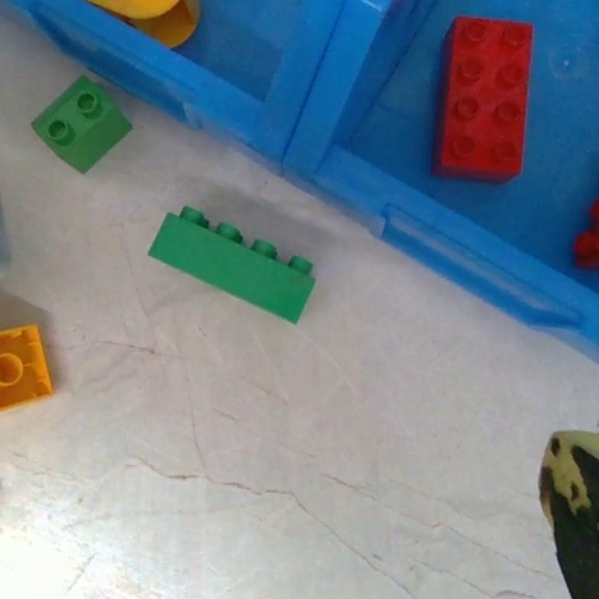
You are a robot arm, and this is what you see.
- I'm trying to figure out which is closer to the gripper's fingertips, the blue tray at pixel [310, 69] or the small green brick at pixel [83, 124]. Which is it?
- The blue tray.
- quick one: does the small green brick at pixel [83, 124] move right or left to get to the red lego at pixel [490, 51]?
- Right.
